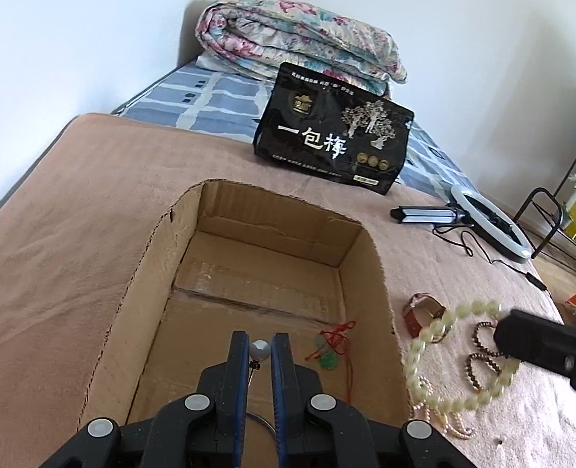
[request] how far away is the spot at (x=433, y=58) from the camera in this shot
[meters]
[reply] ~1.342 meters.
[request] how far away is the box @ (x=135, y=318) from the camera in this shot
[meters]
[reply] ~0.172 meters.
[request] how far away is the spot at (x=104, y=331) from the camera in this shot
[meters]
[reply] ~0.194 meters.
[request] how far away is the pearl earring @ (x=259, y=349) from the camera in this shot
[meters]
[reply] ~0.114 meters.
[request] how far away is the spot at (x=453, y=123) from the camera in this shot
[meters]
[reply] ~1.581 meters.
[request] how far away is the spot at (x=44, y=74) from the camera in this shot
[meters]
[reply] ~0.273 meters.
